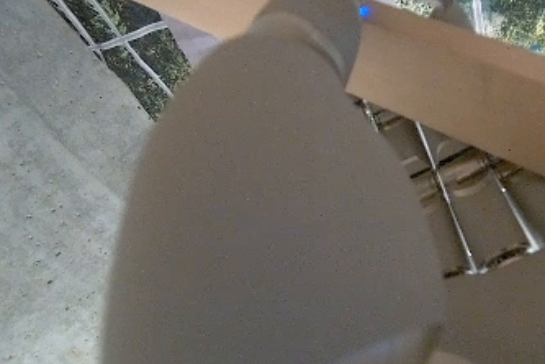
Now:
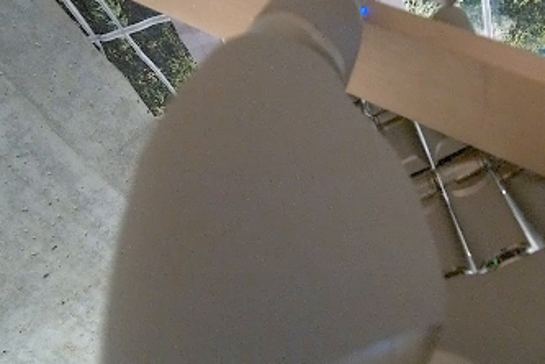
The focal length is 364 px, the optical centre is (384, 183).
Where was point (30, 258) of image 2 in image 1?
[34, 264]
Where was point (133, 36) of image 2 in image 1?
[132, 44]
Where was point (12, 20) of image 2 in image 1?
[14, 31]
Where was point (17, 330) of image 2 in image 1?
[22, 336]
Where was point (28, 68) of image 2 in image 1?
[30, 77]
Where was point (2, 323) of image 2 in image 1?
[7, 329]
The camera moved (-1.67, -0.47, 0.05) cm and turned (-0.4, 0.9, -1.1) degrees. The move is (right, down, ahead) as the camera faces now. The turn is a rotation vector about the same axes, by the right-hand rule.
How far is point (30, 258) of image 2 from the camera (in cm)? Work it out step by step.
In image 1: (34, 264)
Lens distortion: small, but non-square pixels can throw off triangulation
Depth by eye ≈ 78.3 cm
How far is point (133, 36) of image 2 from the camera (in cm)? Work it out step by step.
In image 1: (132, 44)
Lens distortion: small, but non-square pixels can throw off triangulation
Depth by eye ≈ 77.0 cm
